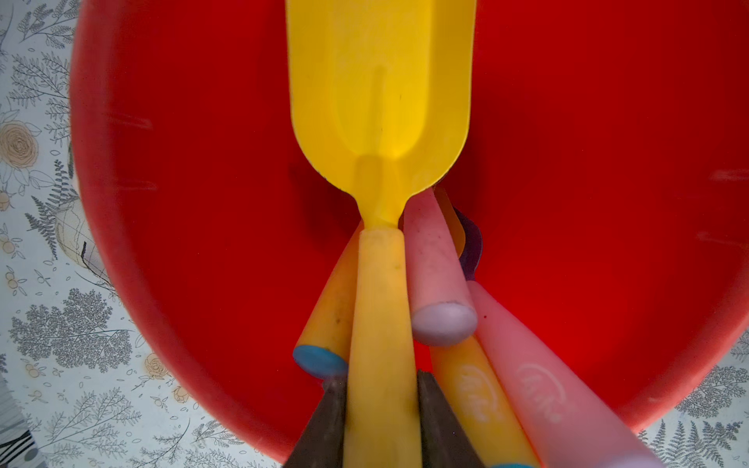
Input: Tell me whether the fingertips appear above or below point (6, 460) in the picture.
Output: Above.
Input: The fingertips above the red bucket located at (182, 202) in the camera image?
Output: No.
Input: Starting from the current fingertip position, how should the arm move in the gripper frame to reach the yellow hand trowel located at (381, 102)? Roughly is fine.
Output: Right 0 centimetres, up 8 centimetres and forward 6 centimetres.
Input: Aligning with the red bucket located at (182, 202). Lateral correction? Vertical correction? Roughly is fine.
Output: Left 7 centimetres and up 5 centimetres.
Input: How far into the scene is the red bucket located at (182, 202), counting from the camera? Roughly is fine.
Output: 10 centimetres.
